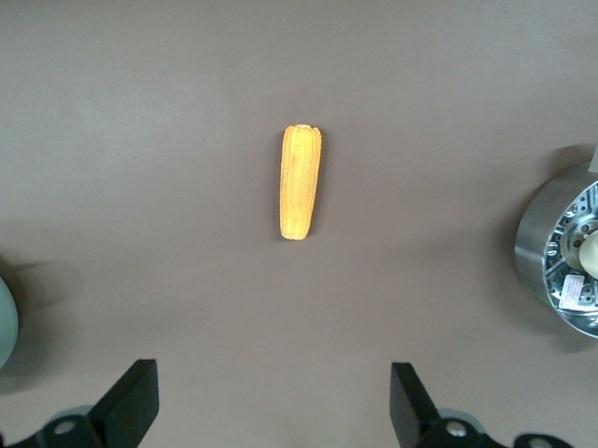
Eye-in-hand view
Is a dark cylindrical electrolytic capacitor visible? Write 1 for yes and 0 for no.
0
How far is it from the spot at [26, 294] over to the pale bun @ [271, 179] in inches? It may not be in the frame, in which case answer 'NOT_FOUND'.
NOT_FOUND
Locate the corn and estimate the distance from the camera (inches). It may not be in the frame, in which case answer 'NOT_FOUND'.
[302, 180], 21 inches
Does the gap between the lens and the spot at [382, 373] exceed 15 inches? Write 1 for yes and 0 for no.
1
